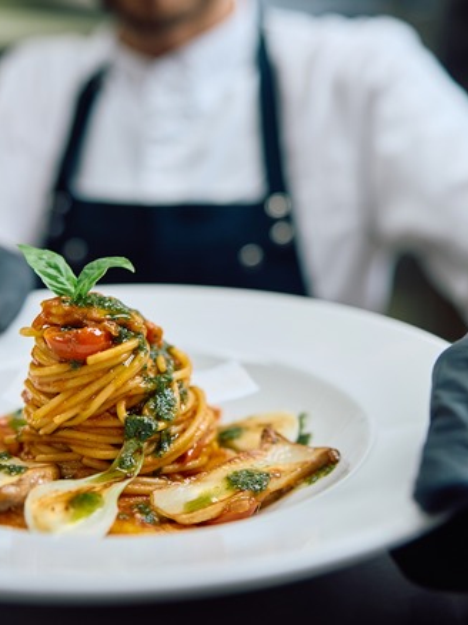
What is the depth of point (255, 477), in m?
0.40
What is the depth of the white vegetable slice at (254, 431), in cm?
47.7
